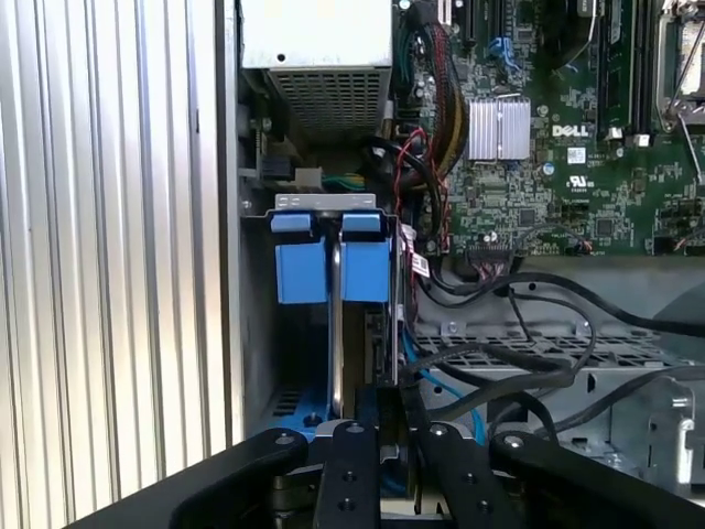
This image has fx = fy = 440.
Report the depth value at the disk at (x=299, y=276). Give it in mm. 194 mm
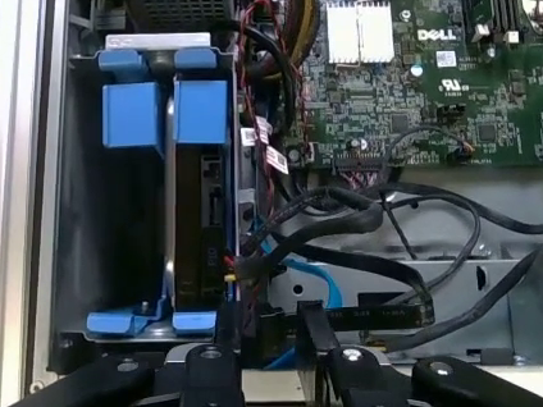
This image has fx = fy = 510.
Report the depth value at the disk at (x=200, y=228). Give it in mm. 201 mm
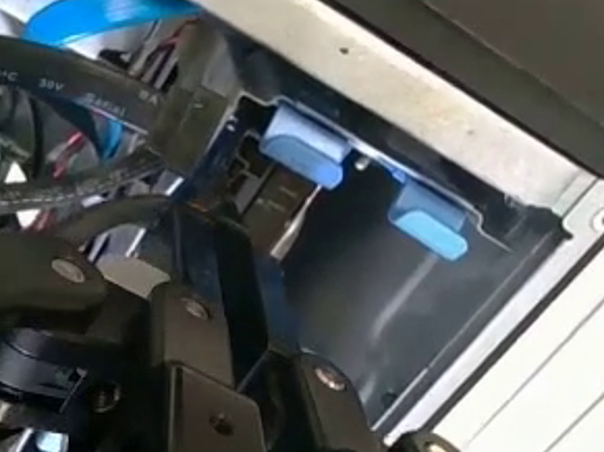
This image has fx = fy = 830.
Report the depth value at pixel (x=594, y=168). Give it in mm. 159 mm
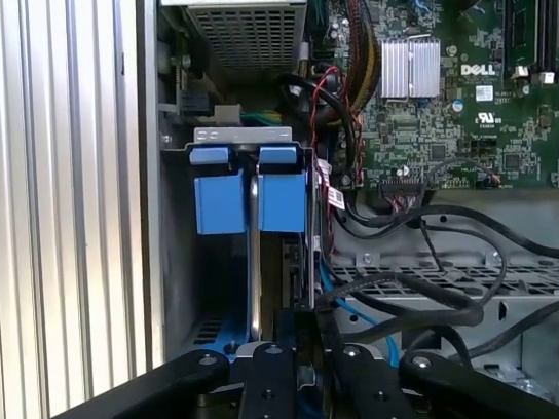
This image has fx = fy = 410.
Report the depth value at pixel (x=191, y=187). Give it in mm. 209 mm
